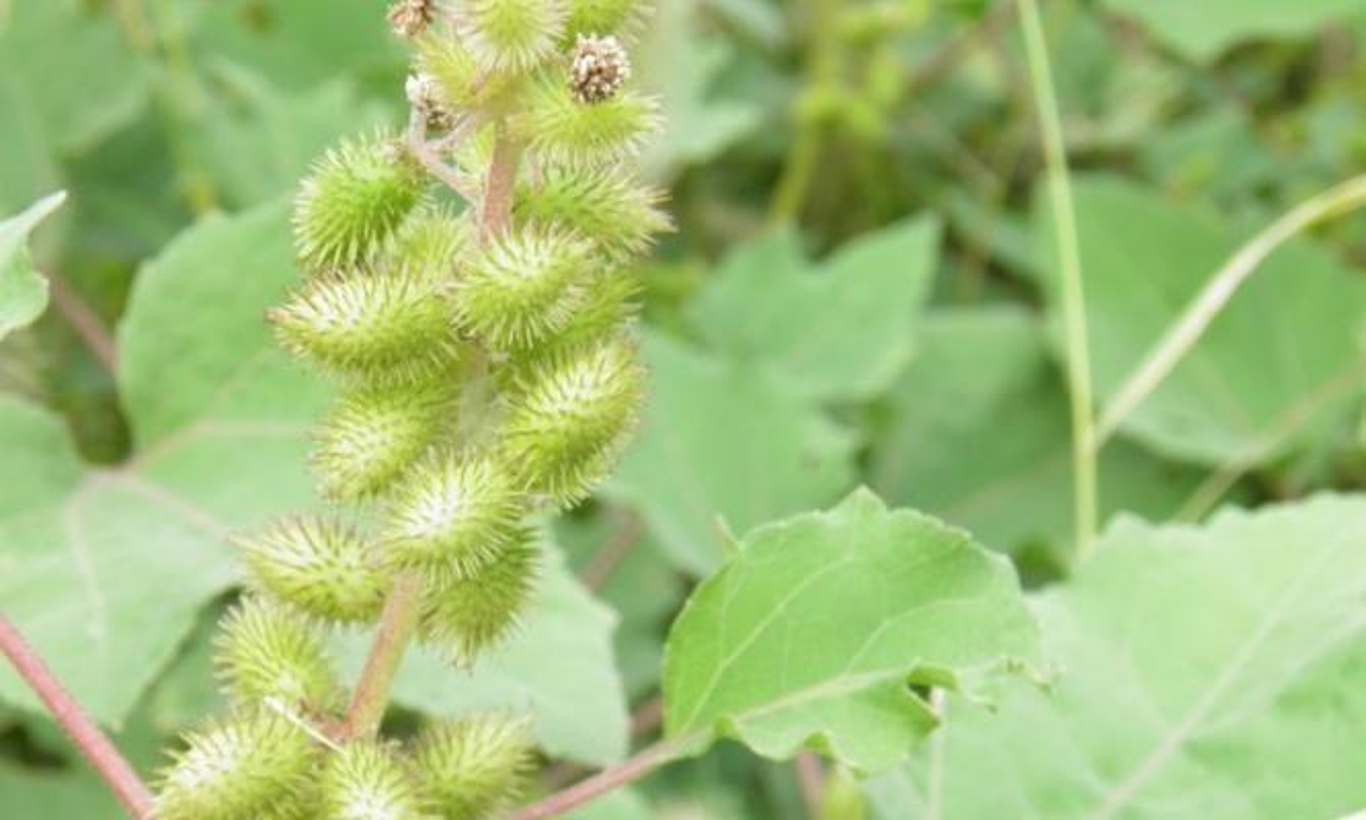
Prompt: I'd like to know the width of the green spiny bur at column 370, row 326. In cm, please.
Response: 1.3

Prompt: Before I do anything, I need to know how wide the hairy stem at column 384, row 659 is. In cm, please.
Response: 0.4

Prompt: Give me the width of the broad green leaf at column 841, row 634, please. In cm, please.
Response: 3.4

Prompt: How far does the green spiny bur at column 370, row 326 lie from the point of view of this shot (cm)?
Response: 36.5

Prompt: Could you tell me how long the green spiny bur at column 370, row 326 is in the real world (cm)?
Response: 2.1

